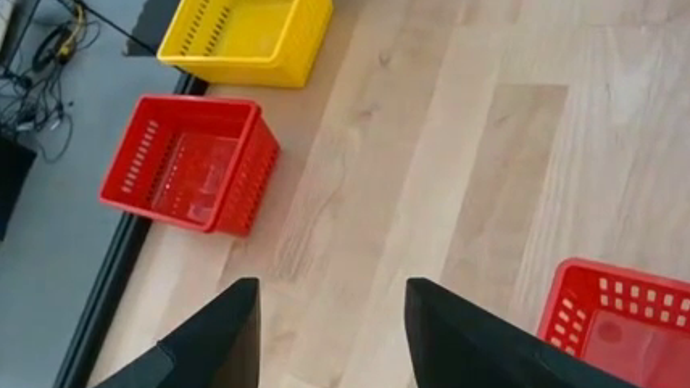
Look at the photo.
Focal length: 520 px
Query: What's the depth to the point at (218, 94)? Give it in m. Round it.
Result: 0.53 m.
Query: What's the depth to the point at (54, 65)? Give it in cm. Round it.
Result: 255 cm.
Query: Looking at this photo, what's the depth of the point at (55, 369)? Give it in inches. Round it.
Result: 70 in.
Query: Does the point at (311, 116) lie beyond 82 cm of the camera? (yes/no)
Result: No.
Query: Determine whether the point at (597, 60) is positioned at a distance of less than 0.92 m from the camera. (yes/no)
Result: Yes.
